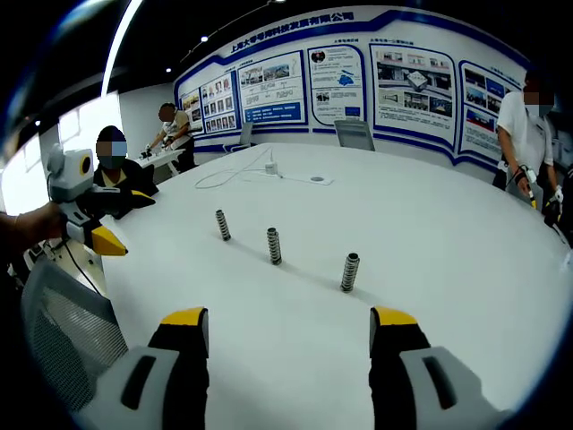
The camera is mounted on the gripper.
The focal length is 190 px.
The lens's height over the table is 7.8 in.
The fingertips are 3.1 in off the table.
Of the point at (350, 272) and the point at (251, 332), the point at (251, 332) is lower.
